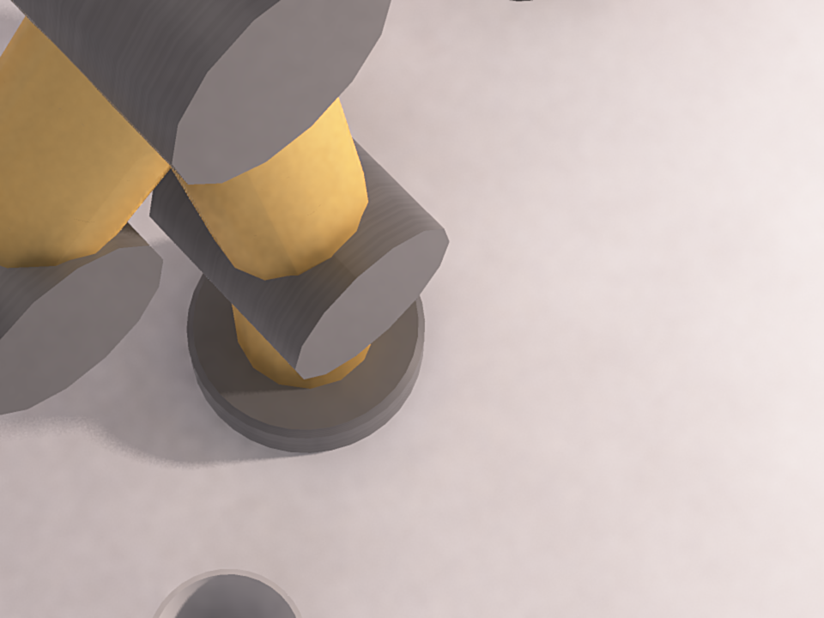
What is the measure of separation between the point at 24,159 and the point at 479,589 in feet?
1.473

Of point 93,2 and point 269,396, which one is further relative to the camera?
point 269,396

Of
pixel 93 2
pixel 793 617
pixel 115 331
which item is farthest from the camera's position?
pixel 793 617

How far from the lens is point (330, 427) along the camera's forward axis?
1099 millimetres

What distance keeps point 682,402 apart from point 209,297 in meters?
0.292

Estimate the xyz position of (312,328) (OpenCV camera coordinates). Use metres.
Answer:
(-0.050, 0.010, 0.943)

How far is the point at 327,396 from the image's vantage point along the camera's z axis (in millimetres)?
1106

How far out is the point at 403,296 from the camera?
39.91 inches

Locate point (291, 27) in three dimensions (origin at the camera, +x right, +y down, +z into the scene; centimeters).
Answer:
(-4.3, -10.0, 67.3)

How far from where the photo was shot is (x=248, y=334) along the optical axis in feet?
3.485

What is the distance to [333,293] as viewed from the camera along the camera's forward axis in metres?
0.936

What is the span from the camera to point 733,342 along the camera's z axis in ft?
3.817

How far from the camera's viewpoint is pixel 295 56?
0.694m

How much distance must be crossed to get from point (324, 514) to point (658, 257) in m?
0.266

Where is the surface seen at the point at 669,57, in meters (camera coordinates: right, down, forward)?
(0.169, -0.164, 1.239)

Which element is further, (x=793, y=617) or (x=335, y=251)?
(x=793, y=617)

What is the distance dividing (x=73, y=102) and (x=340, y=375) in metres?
0.404

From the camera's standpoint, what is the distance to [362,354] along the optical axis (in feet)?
3.627

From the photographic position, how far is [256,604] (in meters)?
1.037

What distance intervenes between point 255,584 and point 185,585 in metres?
0.037

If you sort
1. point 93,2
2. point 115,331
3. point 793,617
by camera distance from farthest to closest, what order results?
point 793,617 → point 115,331 → point 93,2

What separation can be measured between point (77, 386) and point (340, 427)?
166mm
